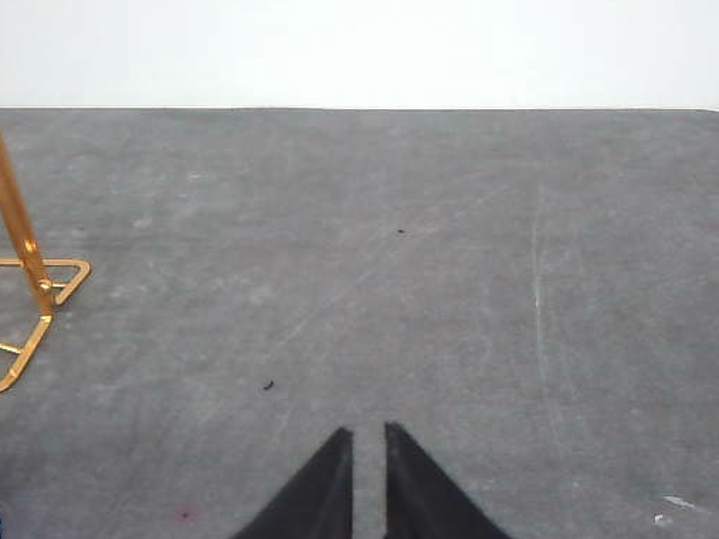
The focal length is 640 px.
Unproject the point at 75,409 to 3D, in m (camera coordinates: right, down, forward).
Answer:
(-0.131, 0.065, 0.297)

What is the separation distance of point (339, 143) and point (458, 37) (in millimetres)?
176

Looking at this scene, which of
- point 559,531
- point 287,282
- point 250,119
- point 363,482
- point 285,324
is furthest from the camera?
point 250,119

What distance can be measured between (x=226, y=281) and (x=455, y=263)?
0.145 m

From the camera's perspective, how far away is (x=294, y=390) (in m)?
0.307

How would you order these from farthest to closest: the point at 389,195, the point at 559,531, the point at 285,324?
the point at 389,195 > the point at 285,324 > the point at 559,531

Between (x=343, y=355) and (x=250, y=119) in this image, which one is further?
(x=250, y=119)

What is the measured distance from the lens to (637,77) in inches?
26.44

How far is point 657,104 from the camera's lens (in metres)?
0.684

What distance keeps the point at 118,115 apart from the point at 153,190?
8.12 inches

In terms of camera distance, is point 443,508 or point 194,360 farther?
point 194,360

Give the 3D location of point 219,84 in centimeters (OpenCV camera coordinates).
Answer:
(-14.7, -19.4, 68.5)

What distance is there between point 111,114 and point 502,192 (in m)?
0.417

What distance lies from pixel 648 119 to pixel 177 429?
57.5 centimetres

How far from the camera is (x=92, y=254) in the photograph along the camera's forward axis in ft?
1.386

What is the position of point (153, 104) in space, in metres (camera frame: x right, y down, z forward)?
(-0.219, -0.175, 0.696)

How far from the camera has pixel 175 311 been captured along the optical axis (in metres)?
0.365

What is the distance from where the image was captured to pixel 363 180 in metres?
0.526

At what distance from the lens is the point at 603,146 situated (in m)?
0.593

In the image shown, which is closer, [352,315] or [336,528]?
[336,528]

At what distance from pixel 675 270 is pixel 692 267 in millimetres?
13

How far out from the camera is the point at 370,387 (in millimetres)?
309

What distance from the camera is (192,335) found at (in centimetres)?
34.6
